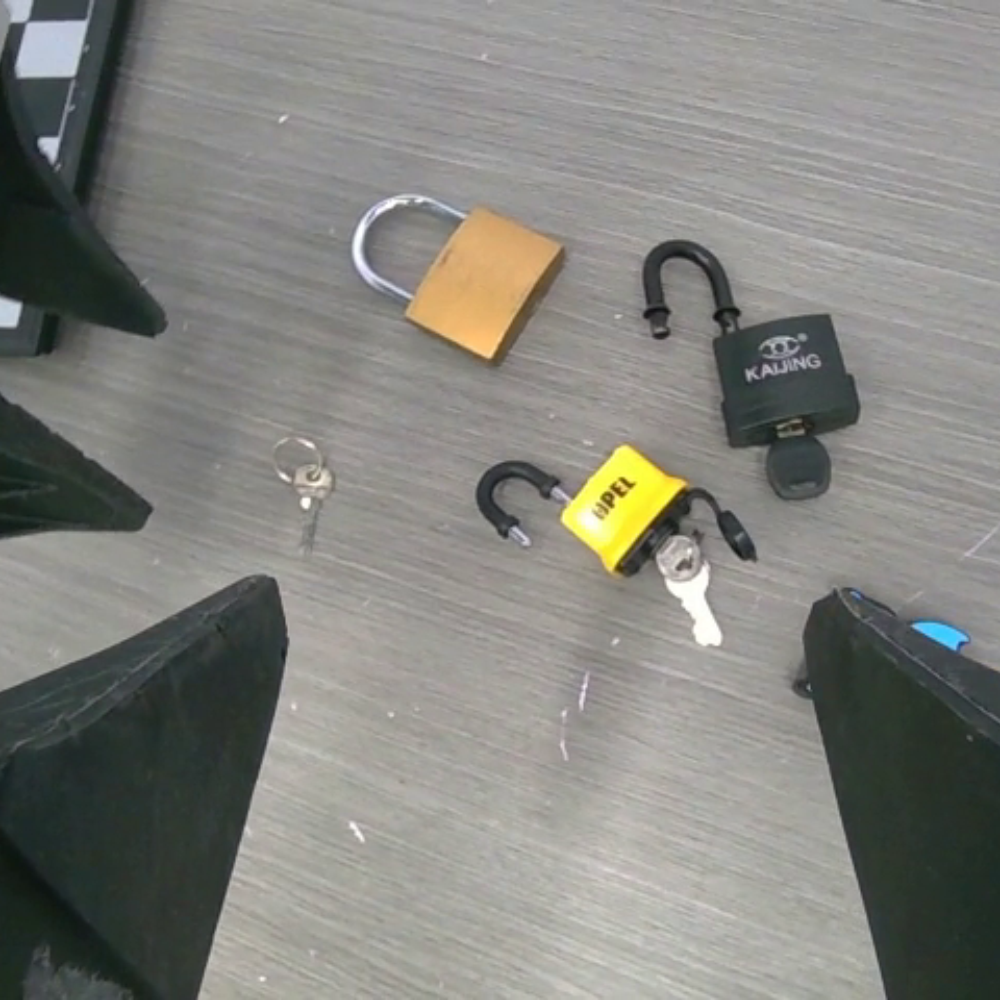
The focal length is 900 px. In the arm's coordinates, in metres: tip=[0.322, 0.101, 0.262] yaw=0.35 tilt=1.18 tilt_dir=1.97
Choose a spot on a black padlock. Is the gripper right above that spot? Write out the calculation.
Black padlock: pixel (786, 380)
Where the gripper would land: (622, 708)
Error right in the picture ≈ 0.074 m
Error up in the picture ≈ 0.135 m
Picture right, in the arm's axes = (cos(yaw), sin(yaw)) = (cos(0.35), sin(0.35)) = (0.939, 0.343)
Picture up, in the arm's axes = (-sin(yaw), cos(yaw)) = (-0.343, 0.939)
Move = error right * picture right + error up * picture up = 0.074 * (0.939, 0.343) + 0.135 * (-0.343, 0.939) = (0.023, 0.152) m
New position = tip + move = (0.322, 0.101) + (0.023, 0.152) = (0.345, 0.253) m
Length of the move = sqrt(0.023^2 + 0.152^2) = 0.154 m
Lined up (within 0.02 m)? 0.154 >= 0.02, so no
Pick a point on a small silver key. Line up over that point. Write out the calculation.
Small silver key: pixel (682, 563)
Where the gripper would land: (622, 708)
Error right in the picture ≈ 0.027 m
Error up in the picture ≈ 0.060 m
Picture right, in the arm's axes = (cos(yaw), sin(yaw)) = (cos(0.35), sin(0.35)) = (0.939, 0.343)
Picture up, in the arm's axes = (-sin(yaw), cos(yaw)) = (-0.343, 0.939)
Move = error right * picture right + error up * picture up = 0.027 * (0.939, 0.343) + 0.060 * (-0.343, 0.939) = (0.005, 0.066) m
New position = tip + move = (0.322, 0.101) + (0.005, 0.066) = (0.327, 0.167) m
Length of the move = sqrt(0.005^2 + 0.066^2) = 0.066 m
Already lined up (within 0.02 m)? 0.066 >= 0.02, so no
